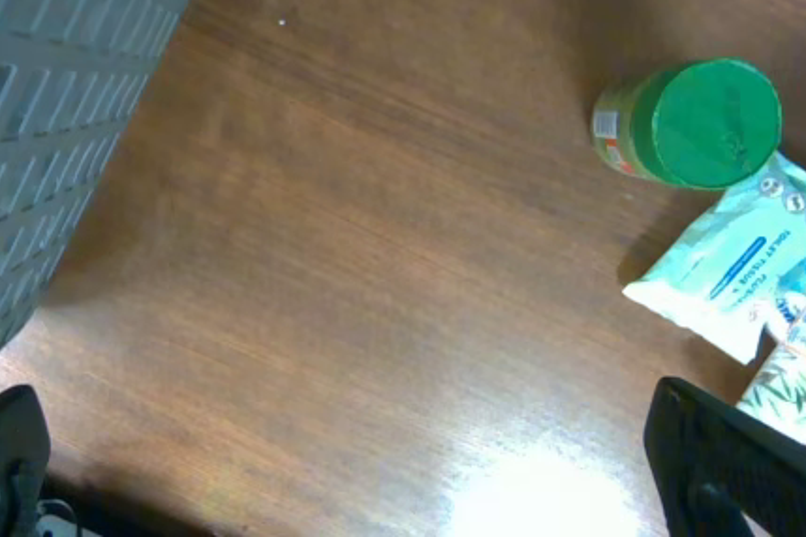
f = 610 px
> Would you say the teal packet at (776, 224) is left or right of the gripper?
right
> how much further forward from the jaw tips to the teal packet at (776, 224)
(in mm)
235 mm
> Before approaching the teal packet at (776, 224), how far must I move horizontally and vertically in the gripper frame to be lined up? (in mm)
244 mm to the right and 92 mm down
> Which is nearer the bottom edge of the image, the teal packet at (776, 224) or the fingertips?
the fingertips
